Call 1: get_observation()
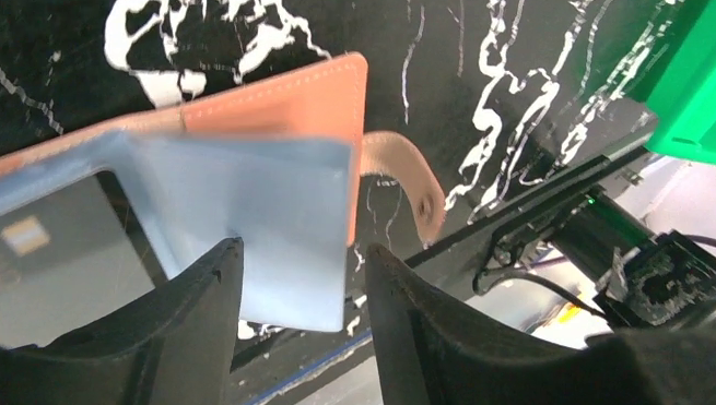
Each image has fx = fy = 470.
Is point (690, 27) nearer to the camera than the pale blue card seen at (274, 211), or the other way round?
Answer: pale blue card seen at (274, 211)
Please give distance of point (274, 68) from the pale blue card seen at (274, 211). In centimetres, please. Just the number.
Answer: 4.5
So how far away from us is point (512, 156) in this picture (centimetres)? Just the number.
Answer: 30.0
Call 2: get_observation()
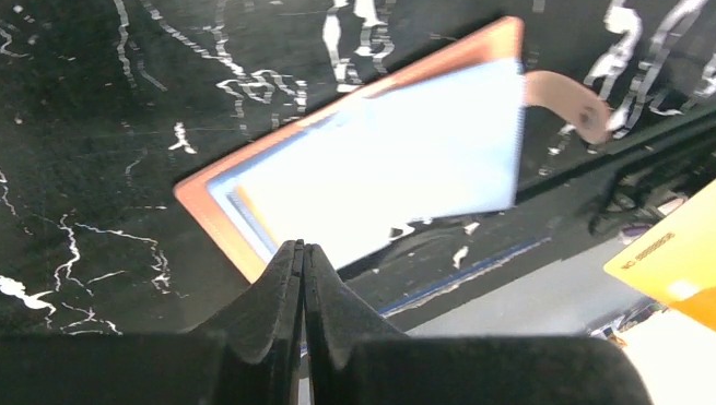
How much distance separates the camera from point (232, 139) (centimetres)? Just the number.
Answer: 18.5
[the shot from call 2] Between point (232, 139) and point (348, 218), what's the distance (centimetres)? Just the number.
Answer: 7.8
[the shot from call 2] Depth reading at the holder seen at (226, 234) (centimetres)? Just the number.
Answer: 21.7
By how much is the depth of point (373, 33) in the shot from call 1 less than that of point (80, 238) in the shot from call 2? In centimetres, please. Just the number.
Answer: 2.6
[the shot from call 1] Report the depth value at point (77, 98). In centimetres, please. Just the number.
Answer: 11.3
